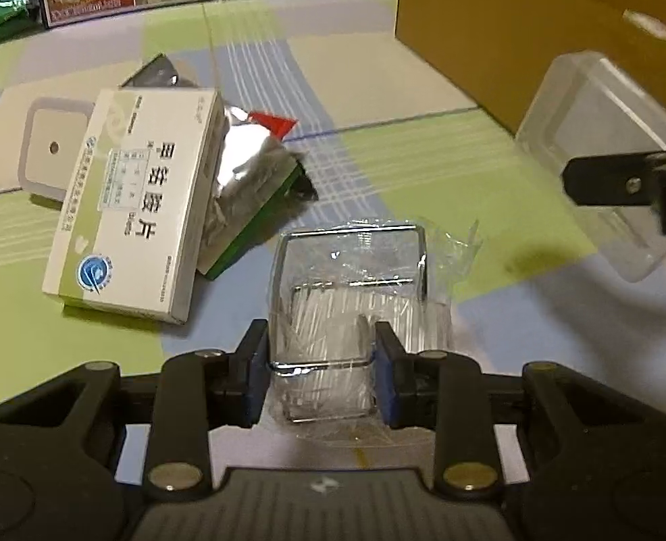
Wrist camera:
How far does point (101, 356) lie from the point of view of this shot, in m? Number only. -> 0.225
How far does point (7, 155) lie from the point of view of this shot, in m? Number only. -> 0.327
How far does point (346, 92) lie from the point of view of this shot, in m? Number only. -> 0.405
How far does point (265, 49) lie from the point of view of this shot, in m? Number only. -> 0.455
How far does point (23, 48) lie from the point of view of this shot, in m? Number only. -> 0.457
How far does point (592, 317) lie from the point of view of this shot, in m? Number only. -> 0.255
